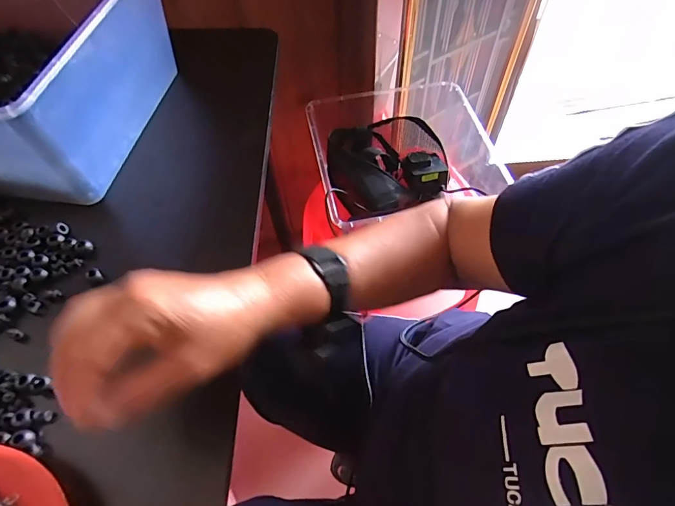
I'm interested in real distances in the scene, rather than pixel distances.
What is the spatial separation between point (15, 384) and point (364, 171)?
0.574 meters

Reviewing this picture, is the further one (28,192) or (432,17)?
(432,17)

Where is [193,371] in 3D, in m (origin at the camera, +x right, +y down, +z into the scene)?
(-0.089, 0.074, 0.264)

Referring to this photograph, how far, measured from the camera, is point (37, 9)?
0.562 m

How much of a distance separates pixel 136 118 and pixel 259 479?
829 millimetres

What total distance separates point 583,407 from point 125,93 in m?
0.528

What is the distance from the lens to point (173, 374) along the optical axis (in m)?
0.258

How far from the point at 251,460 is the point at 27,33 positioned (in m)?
0.904

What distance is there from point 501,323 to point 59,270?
0.408 m

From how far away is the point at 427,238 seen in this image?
360 millimetres

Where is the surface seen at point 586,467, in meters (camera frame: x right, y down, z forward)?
(0.118, 0.102, 0.188)

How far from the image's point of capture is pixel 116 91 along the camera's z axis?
470 mm

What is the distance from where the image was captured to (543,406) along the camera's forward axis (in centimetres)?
21.1

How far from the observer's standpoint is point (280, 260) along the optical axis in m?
0.330

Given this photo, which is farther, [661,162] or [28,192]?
[28,192]

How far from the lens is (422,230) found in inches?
14.42

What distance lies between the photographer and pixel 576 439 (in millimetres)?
194

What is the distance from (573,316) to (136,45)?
1.716 feet

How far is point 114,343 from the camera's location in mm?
241

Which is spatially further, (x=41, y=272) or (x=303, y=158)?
(x=303, y=158)

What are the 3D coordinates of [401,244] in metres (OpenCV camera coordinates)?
(0.056, -0.007, 0.355)

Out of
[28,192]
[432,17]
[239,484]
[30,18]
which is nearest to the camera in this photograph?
[28,192]

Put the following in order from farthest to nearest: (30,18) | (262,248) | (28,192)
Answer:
1. (262,248)
2. (30,18)
3. (28,192)
